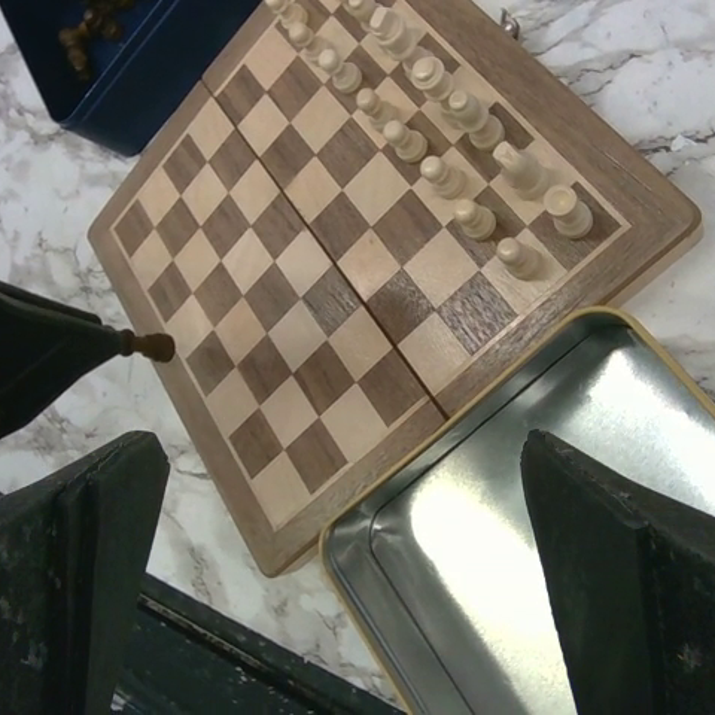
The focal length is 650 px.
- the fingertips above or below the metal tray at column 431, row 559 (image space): Above.
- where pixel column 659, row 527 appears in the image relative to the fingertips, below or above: Below.
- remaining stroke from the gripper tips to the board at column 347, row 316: 163 millimeters.
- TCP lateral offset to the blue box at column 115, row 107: Left 166 millimeters.
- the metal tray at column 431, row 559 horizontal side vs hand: Right.
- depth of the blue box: 447 millimeters.
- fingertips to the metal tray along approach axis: 58 millimeters.
